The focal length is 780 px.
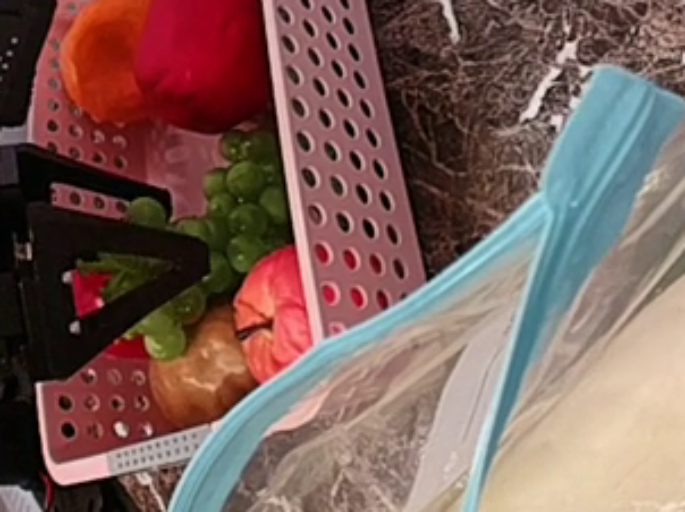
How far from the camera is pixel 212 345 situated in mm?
337

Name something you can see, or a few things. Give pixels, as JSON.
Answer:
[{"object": "teal zipper", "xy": [543, 275]}]

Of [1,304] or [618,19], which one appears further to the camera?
[618,19]

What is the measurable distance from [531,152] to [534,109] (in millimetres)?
18

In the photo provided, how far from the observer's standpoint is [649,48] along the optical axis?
271mm

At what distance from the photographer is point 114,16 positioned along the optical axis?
411 mm

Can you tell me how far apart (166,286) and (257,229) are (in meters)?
0.059

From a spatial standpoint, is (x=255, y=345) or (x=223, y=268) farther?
(x=223, y=268)

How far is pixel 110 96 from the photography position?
1.395 ft

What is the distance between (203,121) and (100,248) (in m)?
0.116

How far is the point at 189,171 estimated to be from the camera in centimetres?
44.7

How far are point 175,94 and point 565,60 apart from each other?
0.182 m

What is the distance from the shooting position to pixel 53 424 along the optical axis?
0.374m

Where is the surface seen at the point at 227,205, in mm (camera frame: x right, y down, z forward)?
(-54, -23, 366)

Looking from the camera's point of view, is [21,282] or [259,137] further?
[259,137]

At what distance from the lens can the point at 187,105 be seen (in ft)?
1.200

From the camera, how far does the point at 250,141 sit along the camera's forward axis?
38.7cm

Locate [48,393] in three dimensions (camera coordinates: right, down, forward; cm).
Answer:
(-15.1, 7.2, 37.9)
